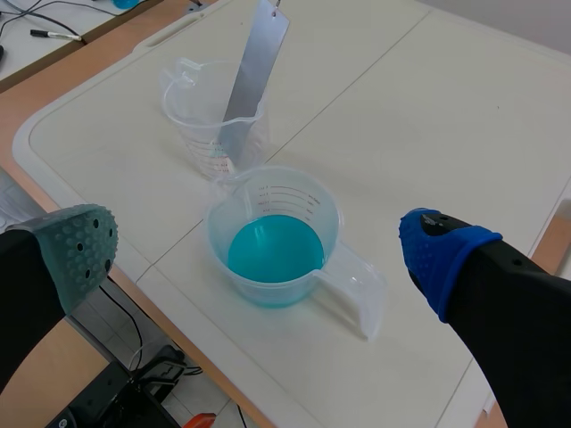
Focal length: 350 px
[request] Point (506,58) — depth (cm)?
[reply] 44.9 centimeters
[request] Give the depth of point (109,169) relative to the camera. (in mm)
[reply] 376 millimeters
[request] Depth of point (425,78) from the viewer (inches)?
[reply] 17.1 inches
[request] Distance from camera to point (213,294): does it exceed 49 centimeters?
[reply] No
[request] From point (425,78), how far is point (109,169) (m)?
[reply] 0.390 meters
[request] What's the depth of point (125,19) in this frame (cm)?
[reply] 93.1 centimeters
